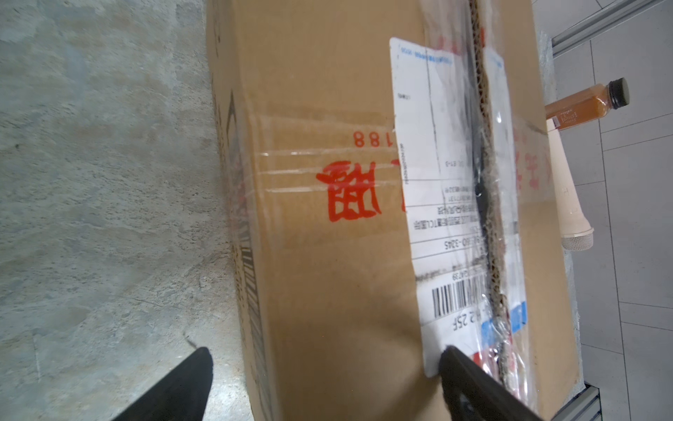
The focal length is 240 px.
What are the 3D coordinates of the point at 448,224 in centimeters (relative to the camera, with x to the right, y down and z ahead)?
(5.2, 0.0, 9.9)

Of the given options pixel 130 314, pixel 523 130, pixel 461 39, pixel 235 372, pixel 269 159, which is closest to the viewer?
pixel 269 159

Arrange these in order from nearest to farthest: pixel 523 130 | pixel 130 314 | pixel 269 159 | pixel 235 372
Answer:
pixel 269 159 < pixel 523 130 < pixel 130 314 < pixel 235 372

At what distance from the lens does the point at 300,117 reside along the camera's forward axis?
0.253ft

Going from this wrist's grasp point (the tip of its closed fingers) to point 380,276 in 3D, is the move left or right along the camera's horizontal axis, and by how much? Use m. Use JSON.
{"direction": "right", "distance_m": 0.021}

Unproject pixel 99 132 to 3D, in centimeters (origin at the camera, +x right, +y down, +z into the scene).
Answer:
(-14.4, -5.6, 14.9)

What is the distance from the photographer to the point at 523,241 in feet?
0.403

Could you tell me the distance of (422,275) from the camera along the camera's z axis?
0.303ft

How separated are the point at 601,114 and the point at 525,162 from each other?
1.537 feet

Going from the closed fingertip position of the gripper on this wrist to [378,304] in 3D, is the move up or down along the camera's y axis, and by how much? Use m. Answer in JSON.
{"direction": "up", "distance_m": 0.024}

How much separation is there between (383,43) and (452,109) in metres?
0.039

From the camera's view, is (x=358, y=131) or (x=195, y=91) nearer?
(x=358, y=131)

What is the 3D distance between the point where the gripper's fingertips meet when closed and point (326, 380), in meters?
0.019

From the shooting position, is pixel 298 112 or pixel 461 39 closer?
pixel 298 112

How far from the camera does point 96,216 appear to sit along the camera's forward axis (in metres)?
0.146

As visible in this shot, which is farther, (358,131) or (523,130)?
(523,130)

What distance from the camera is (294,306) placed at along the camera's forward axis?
7.3 cm

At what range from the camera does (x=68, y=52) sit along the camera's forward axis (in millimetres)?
145

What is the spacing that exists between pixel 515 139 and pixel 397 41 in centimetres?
7.9

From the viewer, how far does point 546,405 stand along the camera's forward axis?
134 millimetres

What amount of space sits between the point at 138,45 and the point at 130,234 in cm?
12.2

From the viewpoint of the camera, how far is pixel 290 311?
0.239 feet

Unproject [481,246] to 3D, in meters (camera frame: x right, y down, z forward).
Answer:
(0.072, 0.009, 0.108)

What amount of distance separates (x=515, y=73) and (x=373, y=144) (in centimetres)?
10.6

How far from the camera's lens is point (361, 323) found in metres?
0.082

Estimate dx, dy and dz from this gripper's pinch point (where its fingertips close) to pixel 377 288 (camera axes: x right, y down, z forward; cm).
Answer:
(2.0, -2.9, -1.0)
